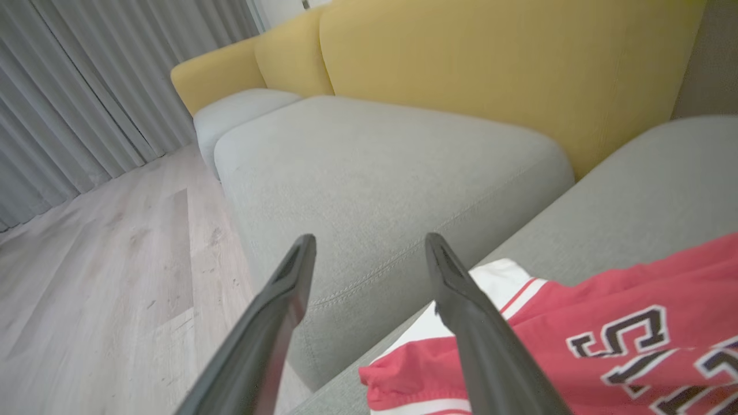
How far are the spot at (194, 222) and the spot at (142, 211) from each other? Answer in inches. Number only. 24.9
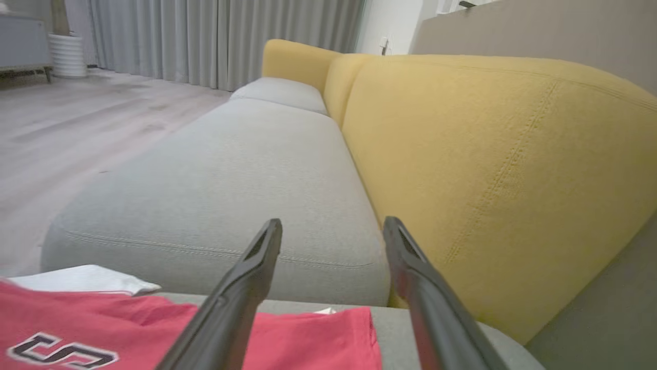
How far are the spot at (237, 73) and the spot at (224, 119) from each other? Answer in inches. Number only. 104.2
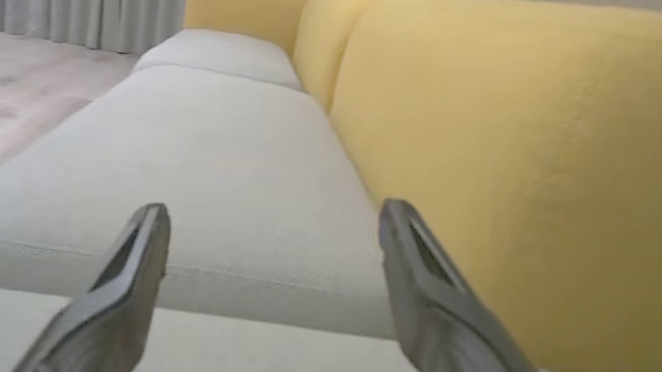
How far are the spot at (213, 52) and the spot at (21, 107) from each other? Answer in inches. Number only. 30.6
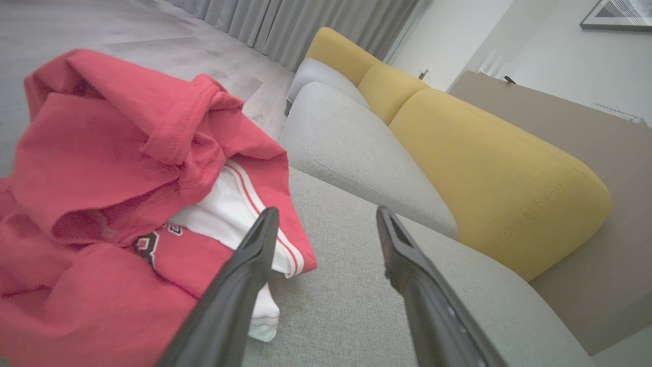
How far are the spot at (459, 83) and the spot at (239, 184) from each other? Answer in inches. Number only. 75.8
